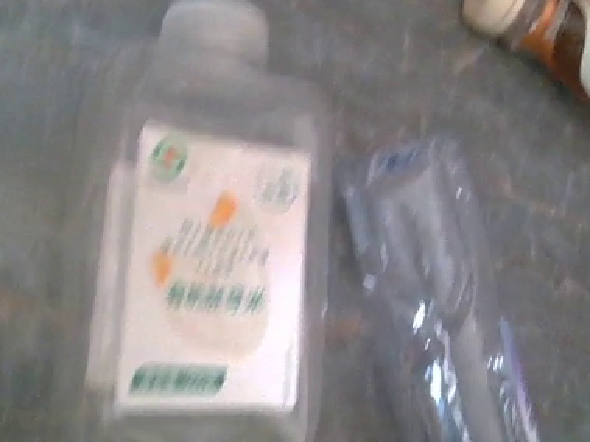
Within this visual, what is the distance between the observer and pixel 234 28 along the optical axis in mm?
217

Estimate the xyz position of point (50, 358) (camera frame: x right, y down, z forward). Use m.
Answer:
(-0.088, 0.050, 0.217)

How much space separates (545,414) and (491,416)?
10.2cm

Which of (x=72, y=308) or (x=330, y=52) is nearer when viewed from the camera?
(x=72, y=308)

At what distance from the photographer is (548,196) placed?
0.348 meters

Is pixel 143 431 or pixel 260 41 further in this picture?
pixel 260 41

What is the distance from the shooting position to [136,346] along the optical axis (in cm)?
18.0

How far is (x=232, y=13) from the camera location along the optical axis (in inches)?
8.63

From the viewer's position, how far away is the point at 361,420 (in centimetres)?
27.5

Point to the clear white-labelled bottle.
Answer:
(209, 298)

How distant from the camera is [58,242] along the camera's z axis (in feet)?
0.732

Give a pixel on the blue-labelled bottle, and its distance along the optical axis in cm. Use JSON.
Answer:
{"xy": [442, 344], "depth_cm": 24.7}

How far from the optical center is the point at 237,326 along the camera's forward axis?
19.6cm

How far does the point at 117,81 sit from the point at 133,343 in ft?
0.275

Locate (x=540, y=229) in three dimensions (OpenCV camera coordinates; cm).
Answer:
(13.6, 0.5, 34.2)

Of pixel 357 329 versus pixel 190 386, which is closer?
pixel 190 386

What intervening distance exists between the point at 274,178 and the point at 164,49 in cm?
5.6

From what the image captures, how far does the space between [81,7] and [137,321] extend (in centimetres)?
13.1

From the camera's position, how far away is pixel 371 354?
281 millimetres
